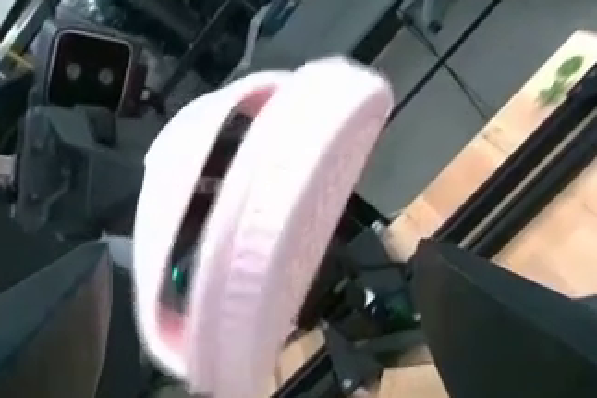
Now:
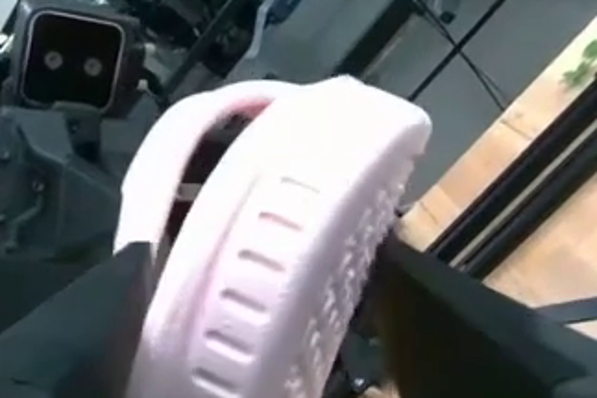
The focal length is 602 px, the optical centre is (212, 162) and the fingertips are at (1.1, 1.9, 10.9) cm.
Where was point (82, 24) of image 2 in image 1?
[98, 42]
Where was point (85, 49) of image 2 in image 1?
[100, 61]
